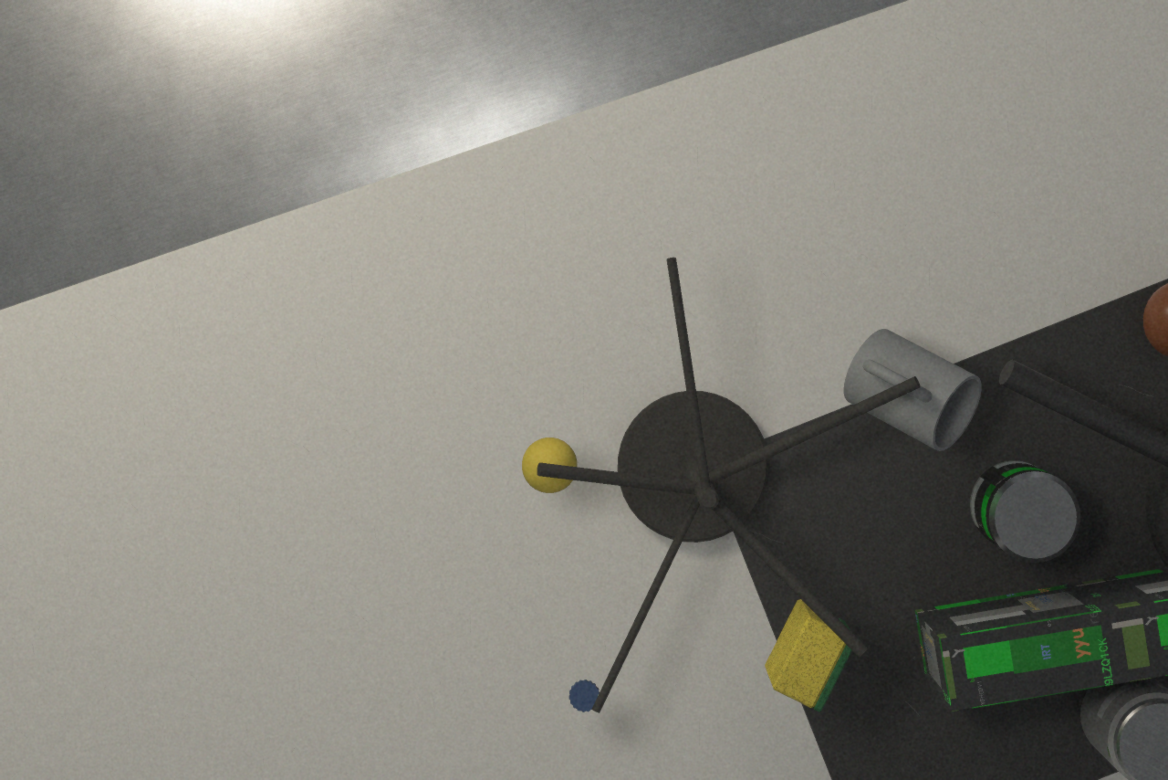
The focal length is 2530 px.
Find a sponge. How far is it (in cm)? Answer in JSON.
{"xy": [807, 658], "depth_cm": 189.3}
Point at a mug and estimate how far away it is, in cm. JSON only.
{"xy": [923, 405], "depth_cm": 198.1}
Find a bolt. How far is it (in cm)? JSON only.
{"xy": [583, 695], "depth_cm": 194.5}
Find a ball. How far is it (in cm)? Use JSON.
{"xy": [548, 456], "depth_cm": 191.9}
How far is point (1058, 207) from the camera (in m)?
2.14
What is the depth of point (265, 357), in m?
2.15
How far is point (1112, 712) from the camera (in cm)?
205.4
